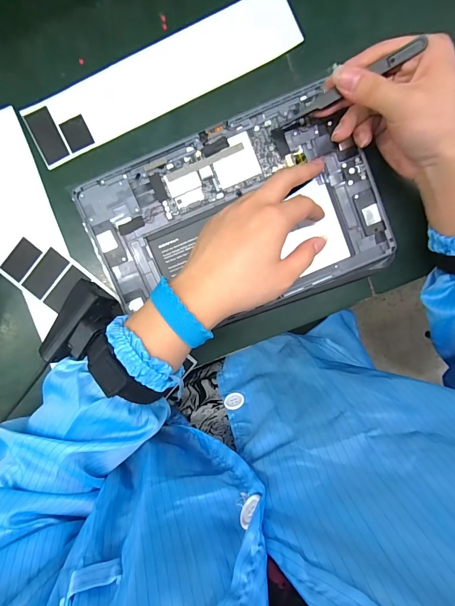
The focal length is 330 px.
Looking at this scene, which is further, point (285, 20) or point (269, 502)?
point (285, 20)

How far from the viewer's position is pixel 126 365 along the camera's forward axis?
23.9cm

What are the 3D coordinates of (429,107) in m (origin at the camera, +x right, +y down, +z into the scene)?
(0.141, -0.137, 0.249)

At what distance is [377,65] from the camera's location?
268 millimetres

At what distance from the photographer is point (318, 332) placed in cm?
50.8

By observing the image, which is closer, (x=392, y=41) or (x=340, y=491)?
(x=340, y=491)

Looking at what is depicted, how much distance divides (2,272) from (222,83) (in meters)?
0.286

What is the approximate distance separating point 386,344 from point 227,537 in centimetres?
105.0

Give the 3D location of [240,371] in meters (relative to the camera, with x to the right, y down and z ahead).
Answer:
(0.013, 0.076, 0.363)

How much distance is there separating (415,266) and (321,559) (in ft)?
0.949

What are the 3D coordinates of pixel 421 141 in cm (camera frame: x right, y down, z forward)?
(14.5, -12.0, 26.4)

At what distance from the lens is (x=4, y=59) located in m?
0.316

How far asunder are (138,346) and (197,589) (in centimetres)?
14.8

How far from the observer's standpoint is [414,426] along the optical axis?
0.753ft

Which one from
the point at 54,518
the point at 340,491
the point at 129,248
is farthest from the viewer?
the point at 129,248

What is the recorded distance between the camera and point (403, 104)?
25.4 cm

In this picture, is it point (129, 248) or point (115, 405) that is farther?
point (129, 248)

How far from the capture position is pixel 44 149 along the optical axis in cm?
32.6

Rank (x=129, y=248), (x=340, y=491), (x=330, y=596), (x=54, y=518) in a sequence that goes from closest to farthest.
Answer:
(x=330, y=596)
(x=340, y=491)
(x=54, y=518)
(x=129, y=248)

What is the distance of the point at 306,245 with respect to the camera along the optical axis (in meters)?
0.283

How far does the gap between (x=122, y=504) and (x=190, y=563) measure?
0.300ft

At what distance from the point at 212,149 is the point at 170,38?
0.119m

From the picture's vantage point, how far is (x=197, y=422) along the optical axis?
0.338 meters
